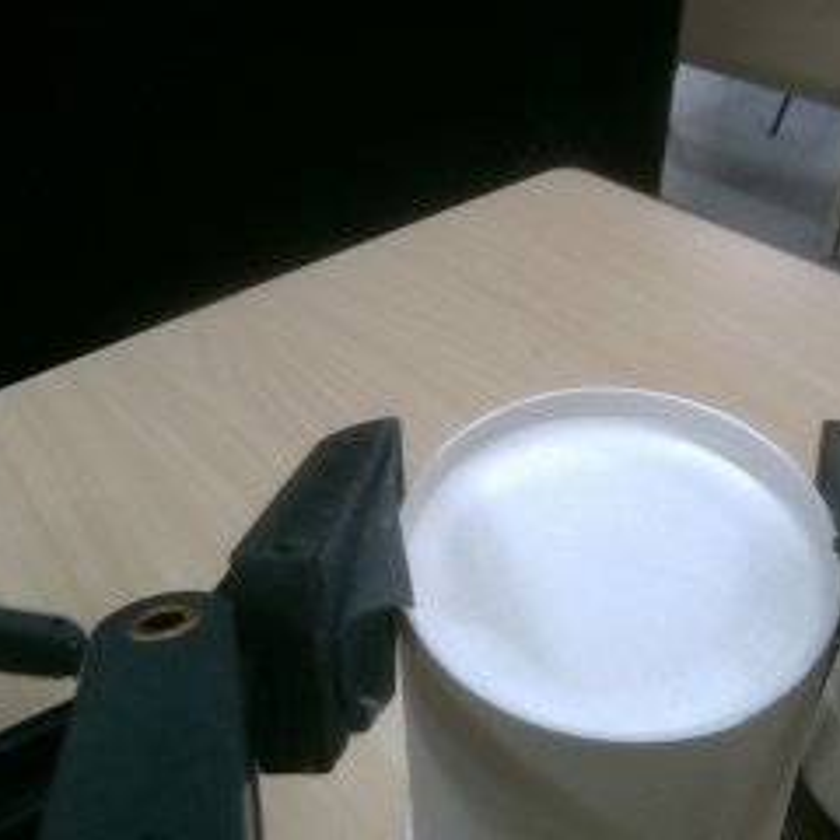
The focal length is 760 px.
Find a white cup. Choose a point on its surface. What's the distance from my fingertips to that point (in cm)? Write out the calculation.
Where the fingertips would meet: at (598, 464), depth ≈ 11.2 cm
White cup: at (621, 579), depth ≈ 8.7 cm
Forward = object depth - fingertip depth = 8.7 - 11.2 = -2.5 cm
Right of the fingertips ≈ 0.1 cm
Down from the fingertips ≈ 1.2 cm
Distance = √(forward² + right² + down²) = √((-2.5)² + 0.1² + 1.2²) = 2.8 cm
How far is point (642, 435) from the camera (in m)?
0.102
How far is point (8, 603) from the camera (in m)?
0.321
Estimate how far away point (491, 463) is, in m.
0.098
